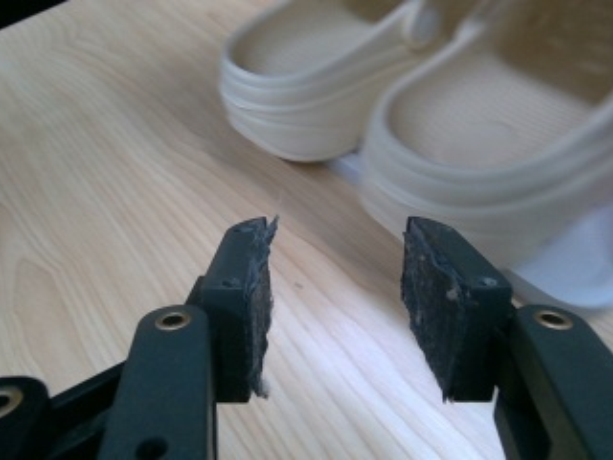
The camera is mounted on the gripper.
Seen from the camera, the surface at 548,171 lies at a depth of 14.3 centimeters.
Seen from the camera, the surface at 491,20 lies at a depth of 18.8 centimeters.
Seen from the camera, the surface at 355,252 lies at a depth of 20.7 centimeters.
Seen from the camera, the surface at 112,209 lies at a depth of 24.6 centimeters.
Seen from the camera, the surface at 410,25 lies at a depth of 19.8 centimeters.
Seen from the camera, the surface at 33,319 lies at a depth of 20.8 centimeters.
